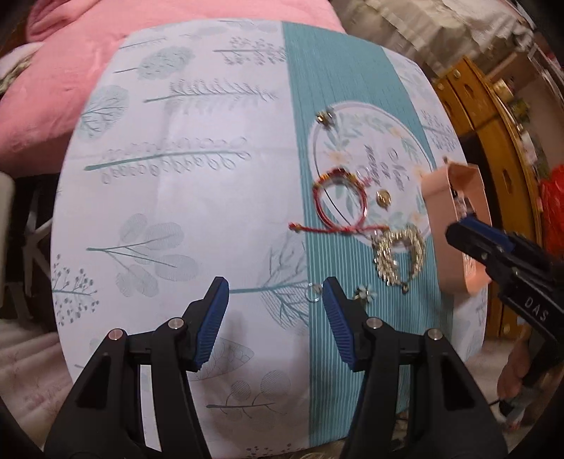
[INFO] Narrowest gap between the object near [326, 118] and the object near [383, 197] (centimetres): 9.1
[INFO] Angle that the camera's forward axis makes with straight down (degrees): 16
